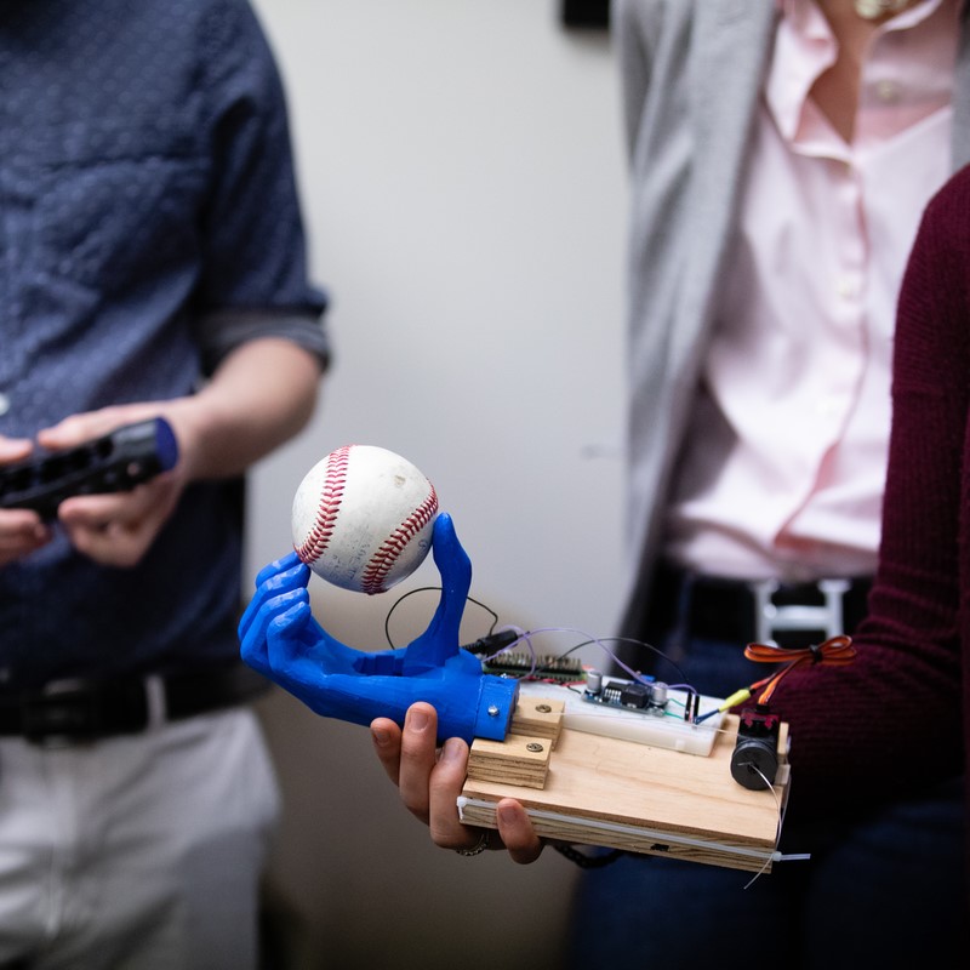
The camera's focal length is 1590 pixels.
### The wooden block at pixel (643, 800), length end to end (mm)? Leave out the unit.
160

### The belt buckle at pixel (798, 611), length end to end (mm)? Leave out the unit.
58

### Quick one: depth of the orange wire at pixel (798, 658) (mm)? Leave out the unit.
844

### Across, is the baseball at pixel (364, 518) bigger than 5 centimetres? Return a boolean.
True

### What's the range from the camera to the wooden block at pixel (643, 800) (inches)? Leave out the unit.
31.8

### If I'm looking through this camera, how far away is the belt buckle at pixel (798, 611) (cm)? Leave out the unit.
105.9

